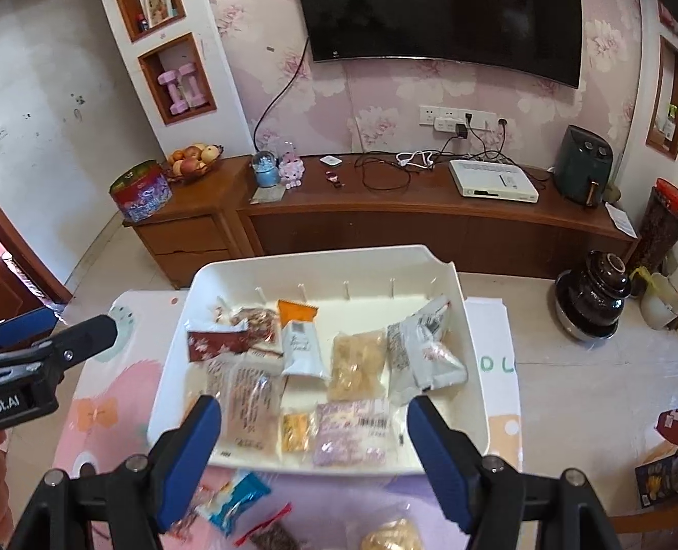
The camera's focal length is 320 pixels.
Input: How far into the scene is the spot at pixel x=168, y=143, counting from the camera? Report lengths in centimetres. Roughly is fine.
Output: It's roughly 124 cm from the lens.
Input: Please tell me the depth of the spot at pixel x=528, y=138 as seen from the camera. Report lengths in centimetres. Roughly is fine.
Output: That's 113 cm.
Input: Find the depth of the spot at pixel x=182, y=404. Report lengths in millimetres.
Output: Looks like 296 mm.
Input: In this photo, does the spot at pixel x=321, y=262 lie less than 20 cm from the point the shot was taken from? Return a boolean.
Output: false
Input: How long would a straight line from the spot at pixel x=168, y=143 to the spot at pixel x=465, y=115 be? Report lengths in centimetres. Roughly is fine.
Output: That's roughly 133 cm.
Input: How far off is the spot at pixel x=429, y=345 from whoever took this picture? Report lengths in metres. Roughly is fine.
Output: 0.30 m.
